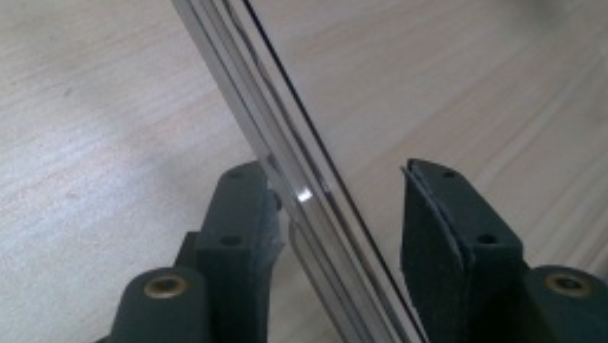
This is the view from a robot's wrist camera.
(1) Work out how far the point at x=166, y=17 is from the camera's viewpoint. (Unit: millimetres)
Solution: 130
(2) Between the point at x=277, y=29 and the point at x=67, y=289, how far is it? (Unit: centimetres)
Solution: 8.8
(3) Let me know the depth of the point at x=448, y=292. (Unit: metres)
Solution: 0.079
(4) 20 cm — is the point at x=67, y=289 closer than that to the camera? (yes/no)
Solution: Yes.
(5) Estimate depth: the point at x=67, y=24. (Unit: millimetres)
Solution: 122
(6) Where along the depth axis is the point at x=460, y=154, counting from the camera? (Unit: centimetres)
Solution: 16.1
